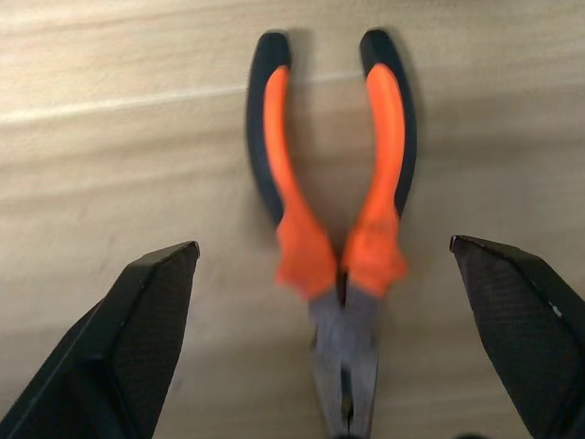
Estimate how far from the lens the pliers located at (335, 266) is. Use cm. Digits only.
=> 12.2
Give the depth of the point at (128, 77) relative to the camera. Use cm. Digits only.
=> 14.1
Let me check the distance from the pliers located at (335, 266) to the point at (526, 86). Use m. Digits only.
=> 0.101
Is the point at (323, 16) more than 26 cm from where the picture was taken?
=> No
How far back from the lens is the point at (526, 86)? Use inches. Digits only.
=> 5.5
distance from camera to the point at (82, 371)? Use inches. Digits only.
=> 2.3
